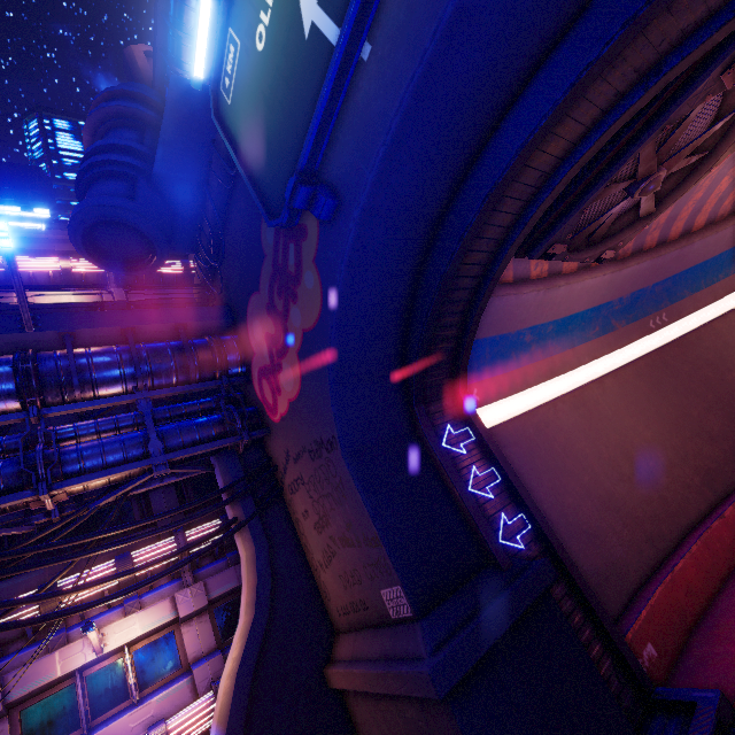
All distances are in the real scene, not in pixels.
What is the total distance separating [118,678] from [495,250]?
16704mm

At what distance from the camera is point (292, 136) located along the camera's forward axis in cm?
760

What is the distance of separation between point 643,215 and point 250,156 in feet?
40.8

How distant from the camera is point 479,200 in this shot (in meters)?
8.02

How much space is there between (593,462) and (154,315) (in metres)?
16.5

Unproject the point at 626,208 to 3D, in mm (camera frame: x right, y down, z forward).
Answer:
(8583, -5272, 12180)

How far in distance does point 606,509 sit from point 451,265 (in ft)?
34.5

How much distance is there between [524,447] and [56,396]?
14.6 m

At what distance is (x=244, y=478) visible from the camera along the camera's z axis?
1199 cm

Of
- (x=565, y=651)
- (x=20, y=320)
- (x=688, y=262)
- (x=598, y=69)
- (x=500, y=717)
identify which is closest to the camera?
(x=598, y=69)

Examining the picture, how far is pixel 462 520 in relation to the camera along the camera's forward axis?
9.61 metres

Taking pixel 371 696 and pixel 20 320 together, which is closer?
pixel 371 696

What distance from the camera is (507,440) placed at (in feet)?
42.2

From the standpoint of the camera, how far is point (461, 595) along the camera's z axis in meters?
8.29

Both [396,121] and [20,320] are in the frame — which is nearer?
[396,121]

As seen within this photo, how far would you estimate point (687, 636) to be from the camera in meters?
10.5

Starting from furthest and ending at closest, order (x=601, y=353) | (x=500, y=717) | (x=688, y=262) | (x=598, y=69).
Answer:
1. (x=688, y=262)
2. (x=601, y=353)
3. (x=500, y=717)
4. (x=598, y=69)

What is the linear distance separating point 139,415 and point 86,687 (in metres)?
7.84

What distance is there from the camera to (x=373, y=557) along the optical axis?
8.69m

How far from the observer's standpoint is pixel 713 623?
10547 millimetres

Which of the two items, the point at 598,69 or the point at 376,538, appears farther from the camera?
the point at 376,538

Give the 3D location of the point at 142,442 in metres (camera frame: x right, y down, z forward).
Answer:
(-6.58, 2.21, 10.77)

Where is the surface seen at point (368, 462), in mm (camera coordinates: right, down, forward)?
(15, 2411, 9352)
